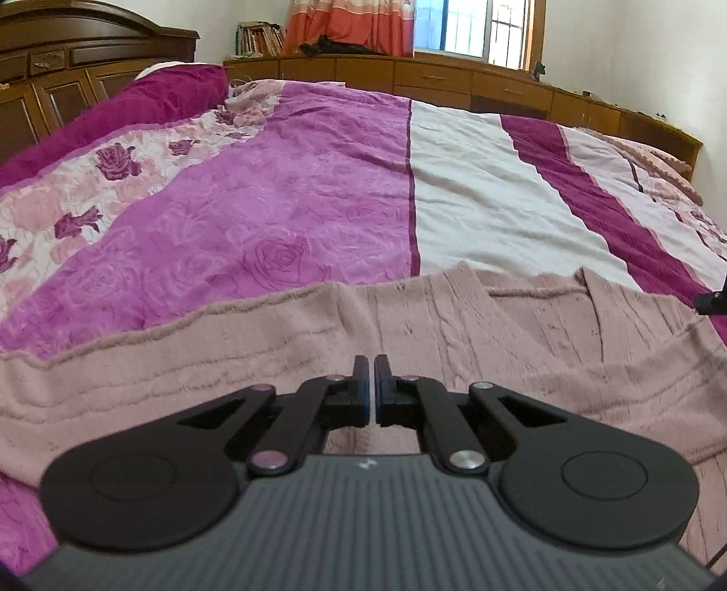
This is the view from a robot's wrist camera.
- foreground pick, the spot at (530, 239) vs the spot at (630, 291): The spot at (630, 291).
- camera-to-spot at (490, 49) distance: 222 centimeters.
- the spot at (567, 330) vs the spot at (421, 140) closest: The spot at (567, 330).
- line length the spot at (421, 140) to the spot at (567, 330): 59 centimeters.
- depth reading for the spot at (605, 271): 34 centimeters.
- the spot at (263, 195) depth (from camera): 45 centimeters.
